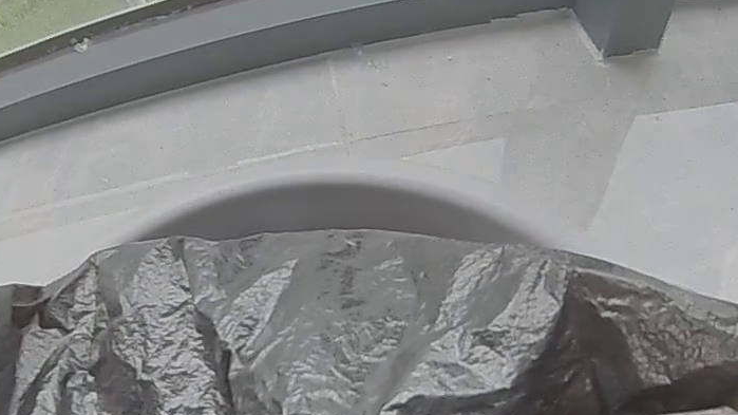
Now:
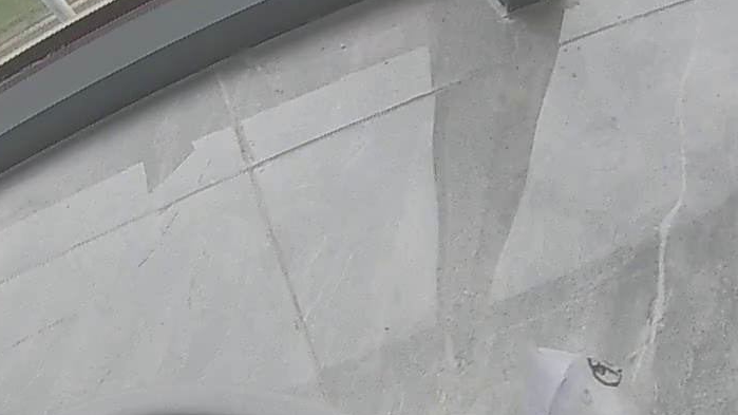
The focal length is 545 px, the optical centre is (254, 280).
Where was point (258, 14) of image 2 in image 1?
[378, 14]
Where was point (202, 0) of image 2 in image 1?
out of view
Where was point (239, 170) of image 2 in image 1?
[337, 141]
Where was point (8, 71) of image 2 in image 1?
[132, 19]
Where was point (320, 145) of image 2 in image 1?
[417, 134]
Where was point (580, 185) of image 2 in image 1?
[653, 209]
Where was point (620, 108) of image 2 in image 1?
[695, 153]
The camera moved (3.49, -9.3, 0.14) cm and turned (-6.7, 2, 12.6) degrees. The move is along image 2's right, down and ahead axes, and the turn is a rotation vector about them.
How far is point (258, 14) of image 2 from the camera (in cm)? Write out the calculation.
Same point in image 1: (378, 14)
Lens distortion: too large to triangulate
Depth by eye ≈ 45.4 cm
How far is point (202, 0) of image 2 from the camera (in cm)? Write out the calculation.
Same point in image 1: out of view, so can't triangulate
Depth by eye ≈ 46.6 cm
